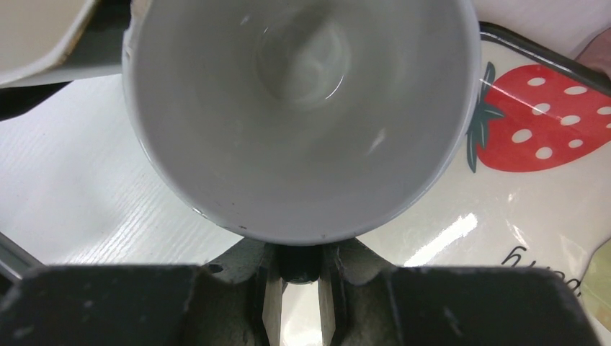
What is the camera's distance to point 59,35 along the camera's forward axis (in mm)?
67

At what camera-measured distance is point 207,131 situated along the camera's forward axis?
95 mm

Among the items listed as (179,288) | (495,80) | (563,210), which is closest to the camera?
(179,288)

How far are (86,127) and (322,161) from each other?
167 mm

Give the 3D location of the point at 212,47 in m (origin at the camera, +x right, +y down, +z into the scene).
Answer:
(-0.029, -0.040, 0.100)

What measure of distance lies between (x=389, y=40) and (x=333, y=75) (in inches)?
2.23

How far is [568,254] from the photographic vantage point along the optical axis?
18.8cm

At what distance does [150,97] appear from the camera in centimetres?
7.6

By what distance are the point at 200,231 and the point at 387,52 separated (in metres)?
0.161

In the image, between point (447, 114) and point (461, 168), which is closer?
point (447, 114)

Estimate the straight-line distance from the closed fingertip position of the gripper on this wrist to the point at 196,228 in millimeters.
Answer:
93

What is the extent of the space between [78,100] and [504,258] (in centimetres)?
27.8

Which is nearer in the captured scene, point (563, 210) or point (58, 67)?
point (58, 67)

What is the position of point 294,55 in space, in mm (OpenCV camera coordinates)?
(-5, -60, 158)

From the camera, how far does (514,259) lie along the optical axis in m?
0.192

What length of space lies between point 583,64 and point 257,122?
15.7cm

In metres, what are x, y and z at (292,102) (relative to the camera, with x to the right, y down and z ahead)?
(-0.006, -0.037, 0.160)

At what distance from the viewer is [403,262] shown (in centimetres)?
20.0

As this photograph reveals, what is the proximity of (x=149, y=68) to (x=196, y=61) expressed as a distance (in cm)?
2.0

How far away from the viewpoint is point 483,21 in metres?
0.145

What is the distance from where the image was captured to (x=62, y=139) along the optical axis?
7.70 inches

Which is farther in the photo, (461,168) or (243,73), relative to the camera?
(461,168)

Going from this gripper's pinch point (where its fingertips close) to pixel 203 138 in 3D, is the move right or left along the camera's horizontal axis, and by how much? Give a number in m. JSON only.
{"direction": "left", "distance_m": 0.028}

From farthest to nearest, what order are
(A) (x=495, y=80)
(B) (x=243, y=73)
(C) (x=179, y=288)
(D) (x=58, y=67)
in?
1. (A) (x=495, y=80)
2. (B) (x=243, y=73)
3. (D) (x=58, y=67)
4. (C) (x=179, y=288)

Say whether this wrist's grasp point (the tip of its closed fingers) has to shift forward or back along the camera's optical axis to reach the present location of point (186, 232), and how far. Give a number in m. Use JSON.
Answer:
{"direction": "forward", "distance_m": 0.059}

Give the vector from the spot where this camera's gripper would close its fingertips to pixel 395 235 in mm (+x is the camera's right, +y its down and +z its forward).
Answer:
(58, 21, 44)

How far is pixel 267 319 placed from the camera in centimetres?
6.4
